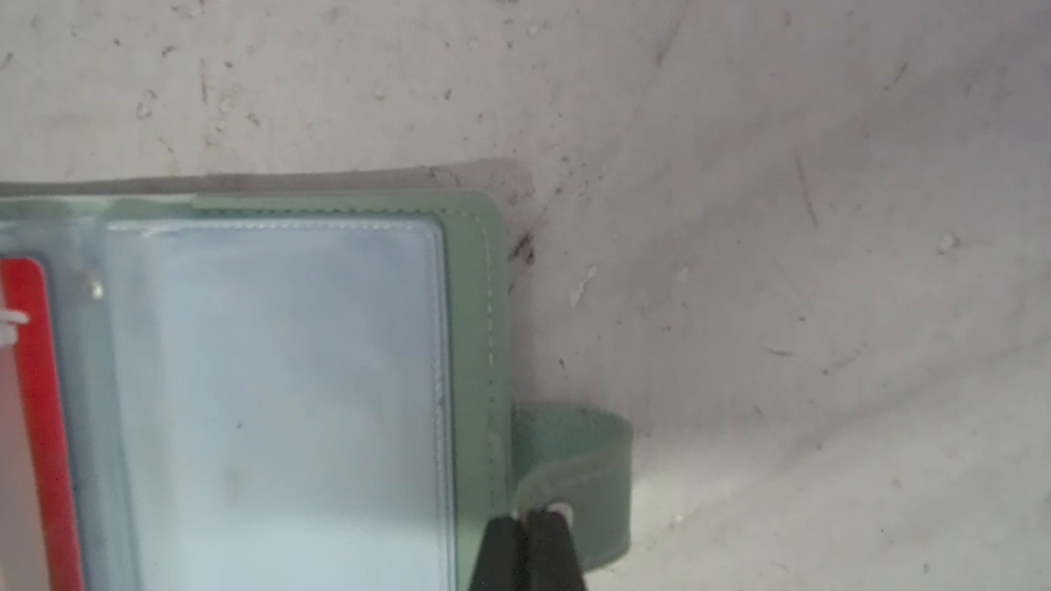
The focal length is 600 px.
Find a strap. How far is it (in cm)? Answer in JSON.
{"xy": [569, 440], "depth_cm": 12.2}
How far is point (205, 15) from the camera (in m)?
0.112
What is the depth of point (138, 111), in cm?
11.4
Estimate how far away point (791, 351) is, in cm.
12.2
